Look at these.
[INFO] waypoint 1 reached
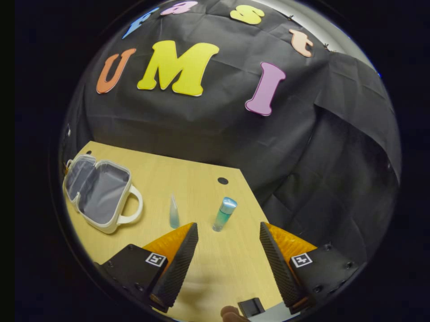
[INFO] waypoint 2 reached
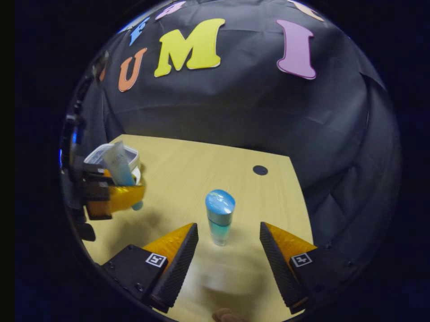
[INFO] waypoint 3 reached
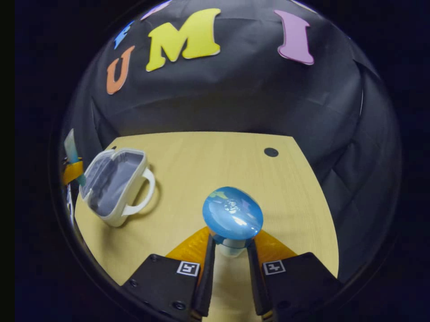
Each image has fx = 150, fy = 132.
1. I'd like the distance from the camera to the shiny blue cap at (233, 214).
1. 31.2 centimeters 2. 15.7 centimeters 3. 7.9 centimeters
3. 7.9 centimeters
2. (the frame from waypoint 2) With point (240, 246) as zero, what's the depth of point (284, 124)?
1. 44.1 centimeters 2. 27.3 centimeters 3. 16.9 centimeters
2. 27.3 centimeters
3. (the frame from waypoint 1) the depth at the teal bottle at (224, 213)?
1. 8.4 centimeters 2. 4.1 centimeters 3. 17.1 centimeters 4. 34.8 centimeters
4. 34.8 centimeters
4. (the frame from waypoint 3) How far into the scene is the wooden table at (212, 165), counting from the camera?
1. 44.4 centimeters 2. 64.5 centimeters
1. 44.4 centimeters
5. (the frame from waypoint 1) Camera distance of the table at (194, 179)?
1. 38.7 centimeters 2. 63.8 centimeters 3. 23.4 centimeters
2. 63.8 centimeters
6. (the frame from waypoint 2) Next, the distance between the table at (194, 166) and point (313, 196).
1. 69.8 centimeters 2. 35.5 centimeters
1. 69.8 centimeters
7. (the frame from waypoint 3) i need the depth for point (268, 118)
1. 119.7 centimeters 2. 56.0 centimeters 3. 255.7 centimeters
2. 56.0 centimeters
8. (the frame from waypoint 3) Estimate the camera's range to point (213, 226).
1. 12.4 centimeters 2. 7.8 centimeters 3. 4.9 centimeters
2. 7.8 centimeters
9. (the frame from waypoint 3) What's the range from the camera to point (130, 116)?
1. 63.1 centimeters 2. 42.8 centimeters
1. 63.1 centimeters
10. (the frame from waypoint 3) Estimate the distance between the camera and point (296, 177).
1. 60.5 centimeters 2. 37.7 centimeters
2. 37.7 centimeters
